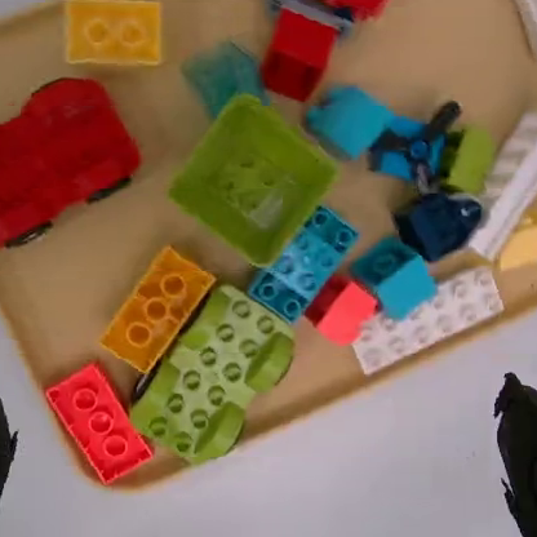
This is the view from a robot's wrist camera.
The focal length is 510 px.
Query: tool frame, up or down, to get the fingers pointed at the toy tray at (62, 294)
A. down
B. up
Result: A
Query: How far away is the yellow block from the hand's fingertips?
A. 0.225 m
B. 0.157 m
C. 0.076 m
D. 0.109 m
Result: A
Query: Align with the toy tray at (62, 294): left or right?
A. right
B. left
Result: B
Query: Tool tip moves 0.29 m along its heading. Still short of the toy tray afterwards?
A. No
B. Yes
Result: A
